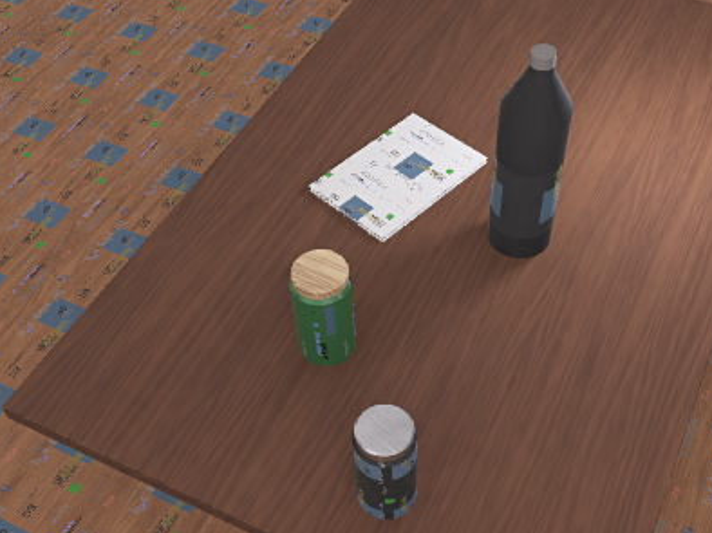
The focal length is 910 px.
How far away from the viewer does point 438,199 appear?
1.347 meters

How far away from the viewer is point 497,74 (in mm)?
1534

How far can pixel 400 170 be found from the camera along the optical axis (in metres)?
1.379

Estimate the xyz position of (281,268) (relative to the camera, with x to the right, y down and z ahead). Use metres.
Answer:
(-0.104, 0.003, 1.274)

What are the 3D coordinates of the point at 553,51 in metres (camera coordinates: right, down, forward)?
(0.228, -0.248, 1.060)

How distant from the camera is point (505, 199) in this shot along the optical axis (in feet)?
3.930

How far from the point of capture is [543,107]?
108.2 centimetres

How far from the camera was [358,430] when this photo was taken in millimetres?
930

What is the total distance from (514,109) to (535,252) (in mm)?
243

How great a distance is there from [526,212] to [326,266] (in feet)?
0.968

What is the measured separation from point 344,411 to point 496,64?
723mm

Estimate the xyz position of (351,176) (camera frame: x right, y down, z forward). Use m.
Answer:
(-0.007, -0.135, 1.376)

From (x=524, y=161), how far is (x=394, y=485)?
43.5 cm

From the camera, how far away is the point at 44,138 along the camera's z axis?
2794 mm

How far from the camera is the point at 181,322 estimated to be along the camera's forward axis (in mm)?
1219

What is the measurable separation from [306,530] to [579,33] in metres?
1.013

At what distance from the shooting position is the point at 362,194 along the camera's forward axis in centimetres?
135.0
